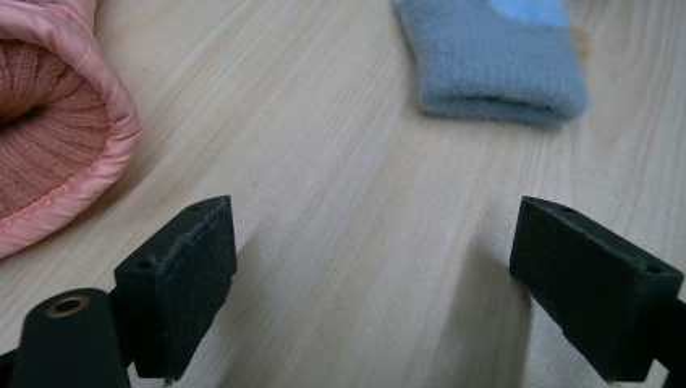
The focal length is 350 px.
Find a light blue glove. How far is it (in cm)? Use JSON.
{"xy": [492, 46], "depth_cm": 12.7}
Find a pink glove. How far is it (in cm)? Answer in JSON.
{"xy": [70, 125], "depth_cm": 9.7}
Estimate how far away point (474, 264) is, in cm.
10.6
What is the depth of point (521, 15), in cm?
14.5
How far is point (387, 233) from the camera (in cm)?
11.0
